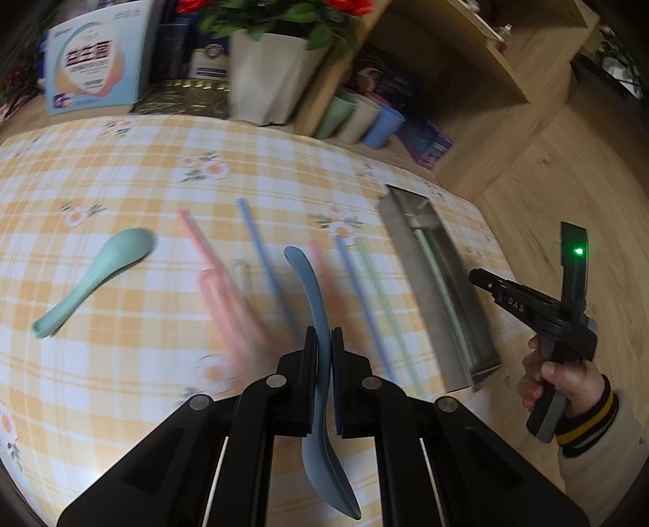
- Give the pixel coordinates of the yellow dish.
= not in the image
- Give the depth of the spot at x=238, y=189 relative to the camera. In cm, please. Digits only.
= 26.2
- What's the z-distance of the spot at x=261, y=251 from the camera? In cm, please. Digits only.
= 23.3
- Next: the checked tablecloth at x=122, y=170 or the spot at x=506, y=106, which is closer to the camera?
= checked tablecloth at x=122, y=170
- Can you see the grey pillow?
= no
